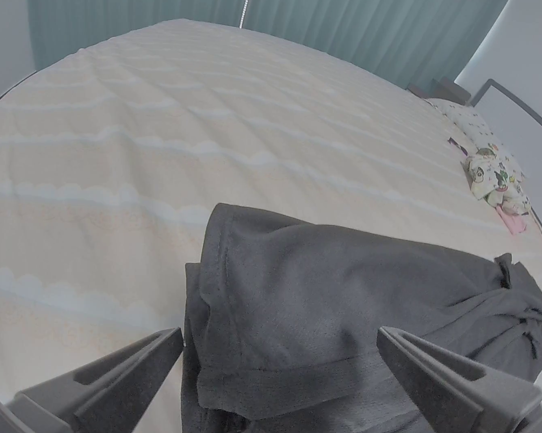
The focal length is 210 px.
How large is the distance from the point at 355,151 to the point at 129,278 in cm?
29.2

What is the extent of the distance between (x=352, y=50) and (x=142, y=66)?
146.2cm

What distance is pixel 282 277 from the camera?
0.397 feet

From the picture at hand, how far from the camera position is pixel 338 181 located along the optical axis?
0.721ft

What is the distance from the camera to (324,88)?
427mm

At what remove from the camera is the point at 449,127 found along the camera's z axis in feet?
2.682

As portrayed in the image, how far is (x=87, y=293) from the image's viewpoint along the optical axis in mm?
92

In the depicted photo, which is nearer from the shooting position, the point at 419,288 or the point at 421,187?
the point at 419,288

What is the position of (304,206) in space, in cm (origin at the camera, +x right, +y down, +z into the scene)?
(2.8, -0.8, 17.9)

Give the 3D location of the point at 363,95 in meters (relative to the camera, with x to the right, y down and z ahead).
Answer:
(0.261, -0.349, 0.526)

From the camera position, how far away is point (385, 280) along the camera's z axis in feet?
0.472

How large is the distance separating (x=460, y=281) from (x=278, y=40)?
1.095 m

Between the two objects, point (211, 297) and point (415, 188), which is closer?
point (211, 297)

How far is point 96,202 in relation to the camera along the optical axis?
0.127 metres

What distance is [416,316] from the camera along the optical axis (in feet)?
0.443

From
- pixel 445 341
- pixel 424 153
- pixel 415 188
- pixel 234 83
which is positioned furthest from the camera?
pixel 424 153

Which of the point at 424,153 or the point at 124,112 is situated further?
the point at 424,153

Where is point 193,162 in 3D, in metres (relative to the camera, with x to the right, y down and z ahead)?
(-0.067, -0.047, 0.175)

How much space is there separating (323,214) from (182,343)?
0.144m

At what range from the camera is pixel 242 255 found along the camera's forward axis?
12.2 cm

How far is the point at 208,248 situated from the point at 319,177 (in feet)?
0.458

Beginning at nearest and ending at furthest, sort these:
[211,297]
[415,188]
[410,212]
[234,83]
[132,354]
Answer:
[132,354] → [211,297] → [410,212] → [415,188] → [234,83]

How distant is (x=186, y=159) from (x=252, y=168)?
6.0 centimetres
